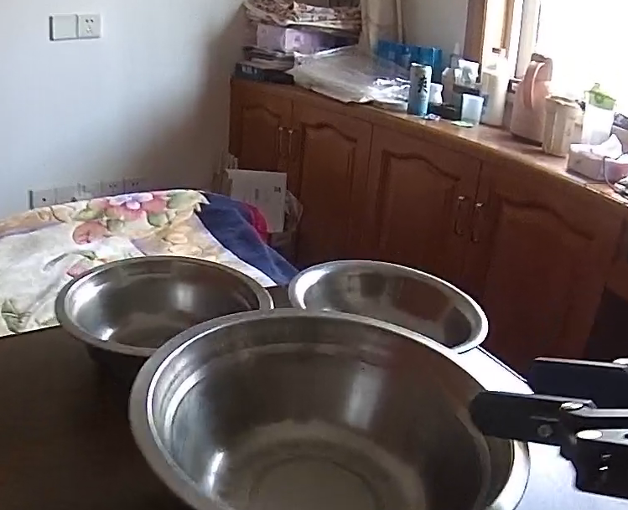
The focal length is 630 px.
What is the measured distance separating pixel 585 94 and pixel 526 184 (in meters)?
0.381

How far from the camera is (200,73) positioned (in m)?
2.183

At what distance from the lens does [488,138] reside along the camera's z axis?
1518 mm

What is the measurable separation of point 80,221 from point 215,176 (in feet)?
3.066

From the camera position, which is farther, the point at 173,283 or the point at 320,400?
the point at 173,283

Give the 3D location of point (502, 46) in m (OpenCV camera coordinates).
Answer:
(0.603, -0.673, 1.831)

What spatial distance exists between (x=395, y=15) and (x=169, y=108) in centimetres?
85.6

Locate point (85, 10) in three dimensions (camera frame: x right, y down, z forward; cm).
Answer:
(-70.1, -84.3, 185.7)

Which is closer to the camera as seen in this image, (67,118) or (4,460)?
(4,460)

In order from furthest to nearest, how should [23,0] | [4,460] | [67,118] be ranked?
[67,118]
[23,0]
[4,460]

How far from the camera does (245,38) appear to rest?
2.236 metres

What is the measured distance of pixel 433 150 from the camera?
1547 millimetres

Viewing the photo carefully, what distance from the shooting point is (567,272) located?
4.176ft

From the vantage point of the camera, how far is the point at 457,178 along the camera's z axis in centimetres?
150.2

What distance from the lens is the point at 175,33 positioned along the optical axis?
2.072m

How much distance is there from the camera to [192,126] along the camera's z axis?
2237 mm

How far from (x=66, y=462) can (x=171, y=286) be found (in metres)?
0.156

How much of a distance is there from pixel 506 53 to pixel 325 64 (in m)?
0.565

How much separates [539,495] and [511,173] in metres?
1.151

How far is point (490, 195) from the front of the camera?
1.421m

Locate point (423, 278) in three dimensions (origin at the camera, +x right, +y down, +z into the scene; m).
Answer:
(0.082, 0.016, 0.461)

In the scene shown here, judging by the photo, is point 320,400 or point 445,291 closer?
point 320,400

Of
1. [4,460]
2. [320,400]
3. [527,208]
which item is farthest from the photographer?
[527,208]
